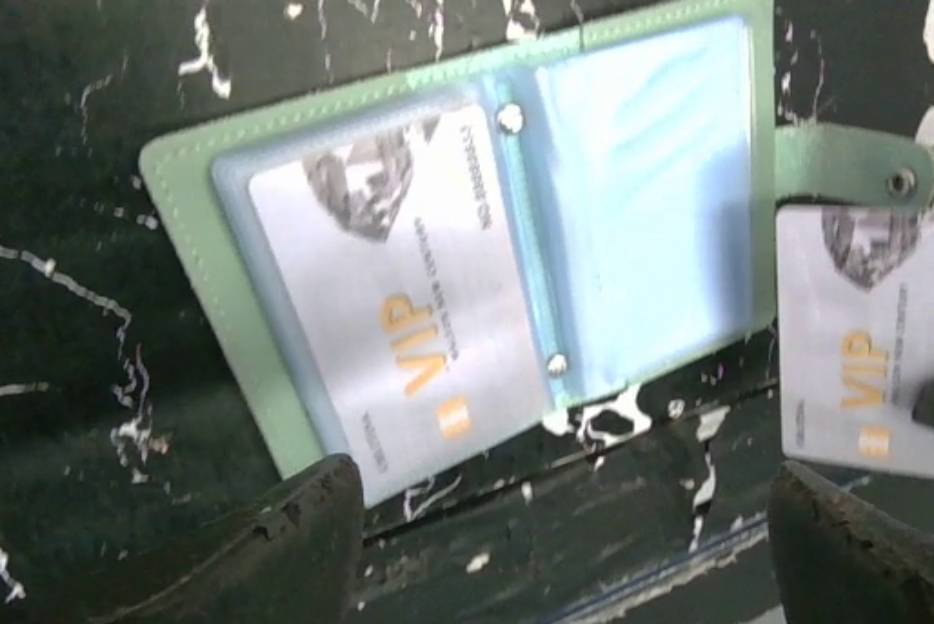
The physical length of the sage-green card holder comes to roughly 15.9 cm.
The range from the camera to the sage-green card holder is 19.1 cm.
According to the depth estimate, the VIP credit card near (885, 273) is 19.9 cm from the camera.
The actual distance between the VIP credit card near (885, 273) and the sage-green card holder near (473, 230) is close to 10.4 cm.
